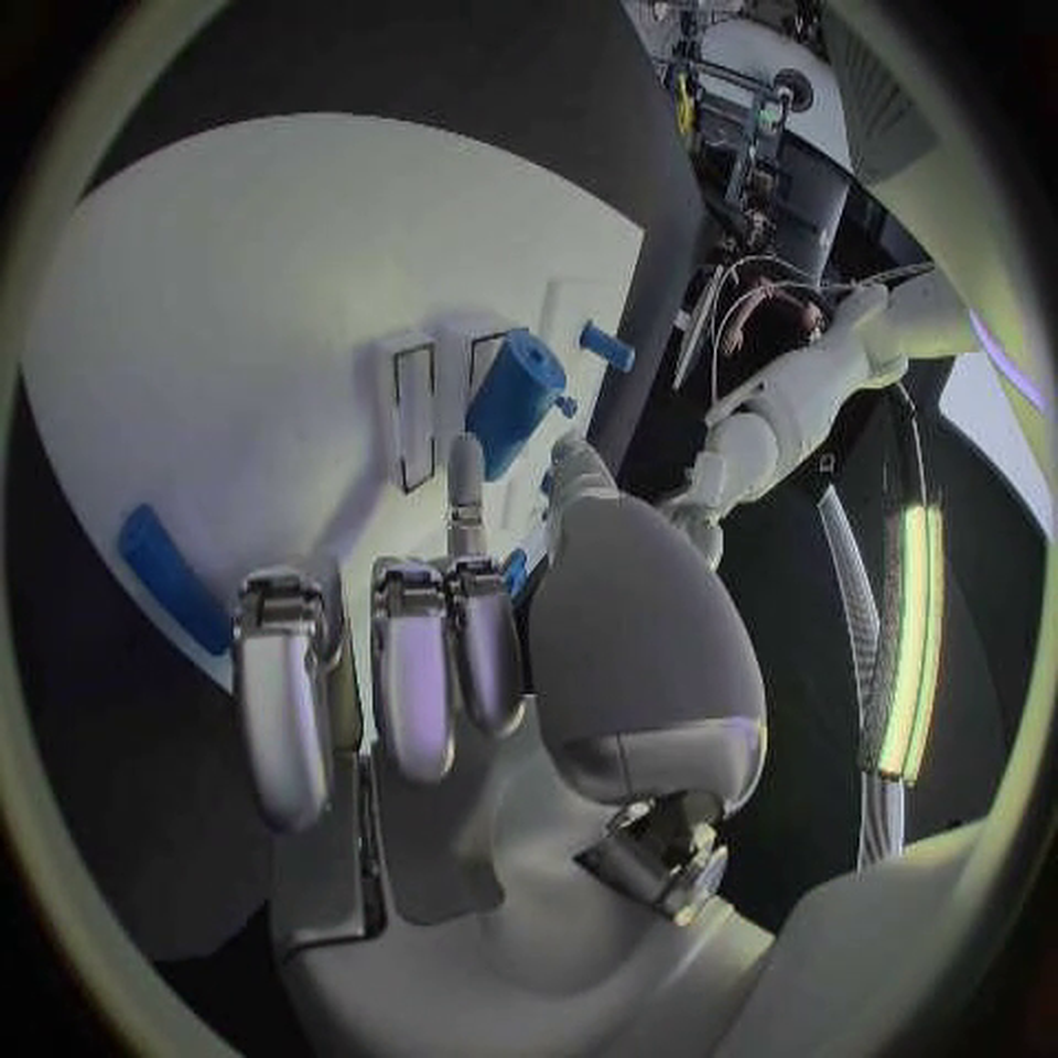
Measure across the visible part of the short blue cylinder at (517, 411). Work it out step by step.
Physical size ~ 2.7 cm
Endpoints: (482, 387), (536, 425)
Size in the image = sqrt((536 - 482)**2 + (425 - 387)**2) = 66 px
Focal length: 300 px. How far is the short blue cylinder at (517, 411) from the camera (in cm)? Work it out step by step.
Distance = focal length * physical size / size in the image = 300 * 2.7 / 66 = 12.3 cm
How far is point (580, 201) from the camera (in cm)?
14.2
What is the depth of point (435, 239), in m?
0.093
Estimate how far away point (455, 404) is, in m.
0.129
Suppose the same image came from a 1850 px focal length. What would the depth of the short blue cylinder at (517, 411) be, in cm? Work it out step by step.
Distance = focal length * physical size / size in the image = 1850 * 2.7 / 66 = 75.7 cm
